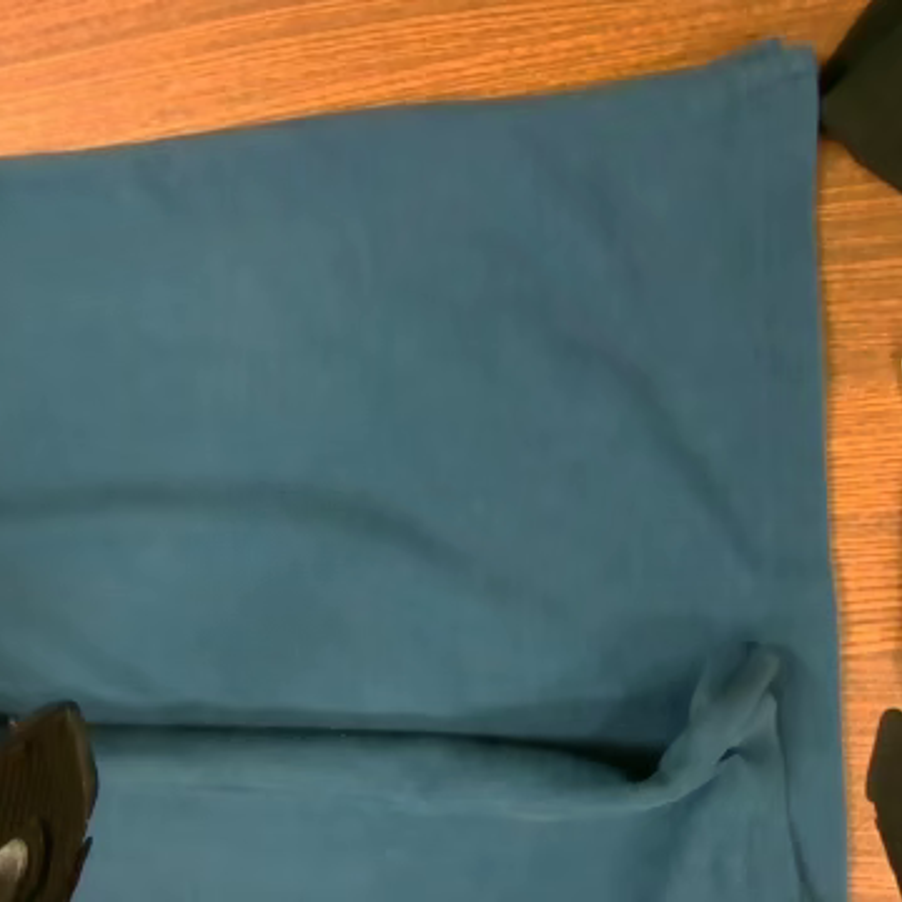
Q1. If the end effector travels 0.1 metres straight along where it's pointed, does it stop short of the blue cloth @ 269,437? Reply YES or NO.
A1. YES.

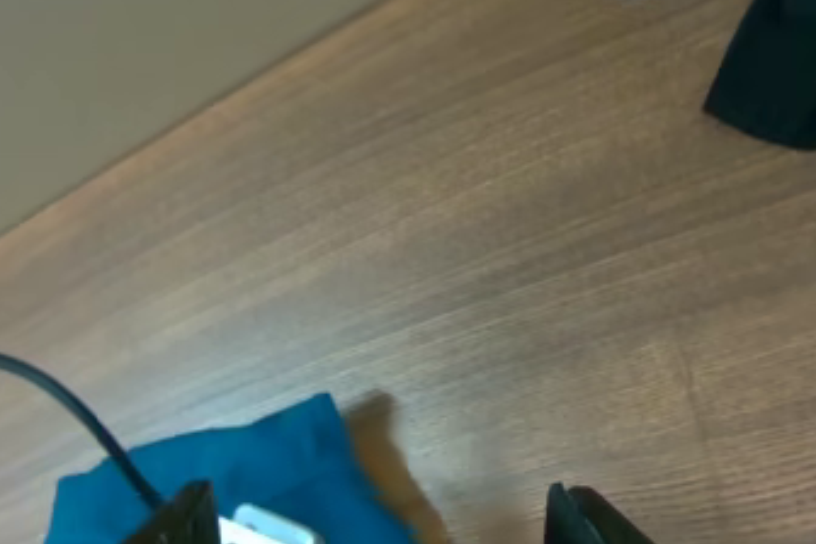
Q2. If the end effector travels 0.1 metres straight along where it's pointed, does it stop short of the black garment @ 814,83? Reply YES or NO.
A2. YES.

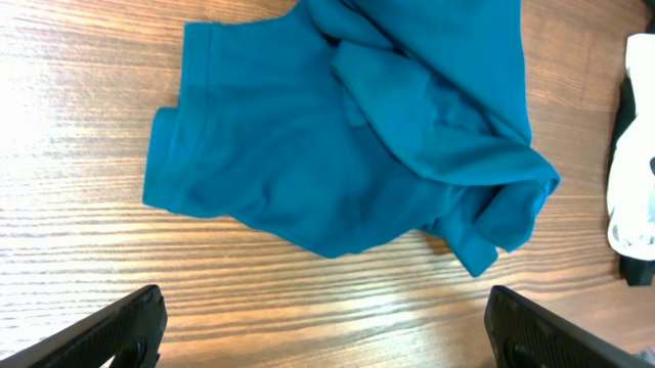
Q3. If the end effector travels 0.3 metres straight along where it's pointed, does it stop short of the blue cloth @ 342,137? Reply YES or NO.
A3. NO.

